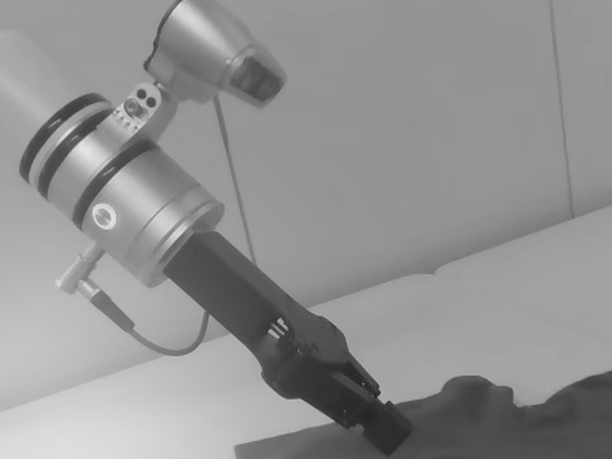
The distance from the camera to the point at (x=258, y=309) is 19.8 inches.
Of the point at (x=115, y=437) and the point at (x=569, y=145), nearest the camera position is the point at (x=115, y=437).
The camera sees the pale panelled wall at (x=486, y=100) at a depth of 37.1 inches.
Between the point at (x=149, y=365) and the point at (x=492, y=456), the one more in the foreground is the point at (x=492, y=456).
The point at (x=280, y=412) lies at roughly 26.9 inches from the camera.
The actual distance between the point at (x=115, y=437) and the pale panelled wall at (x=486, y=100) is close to 19.9 inches.
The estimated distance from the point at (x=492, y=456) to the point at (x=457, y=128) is 18.3 inches.
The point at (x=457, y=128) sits 37.0 inches from the camera.
